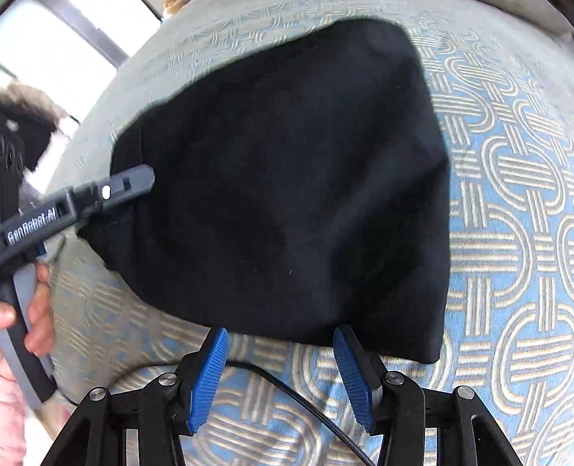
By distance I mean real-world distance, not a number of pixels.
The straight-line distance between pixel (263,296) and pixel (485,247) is 14.0 cm.
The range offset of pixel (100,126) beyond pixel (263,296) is 25.3 cm.
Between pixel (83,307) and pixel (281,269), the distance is 24.7 cm.
